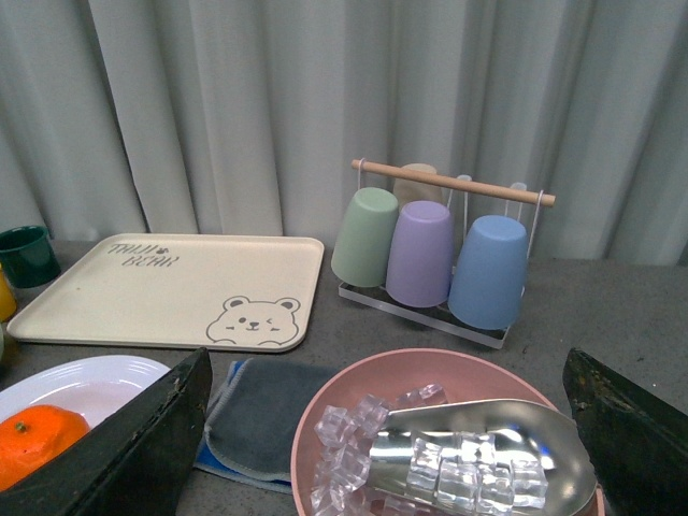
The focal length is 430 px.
<question>In standard pixel coordinates, does the metal scoop at (533,432) have a larger x-coordinate than the orange at (37,434)?
Options: yes | no</question>
<answer>yes</answer>
<question>A pointer held at the metal scoop at (533,432) should indicate the orange at (37,434). Which way in the image does it aim horizontally, left or right?
Options: right | left</question>
<answer>left</answer>
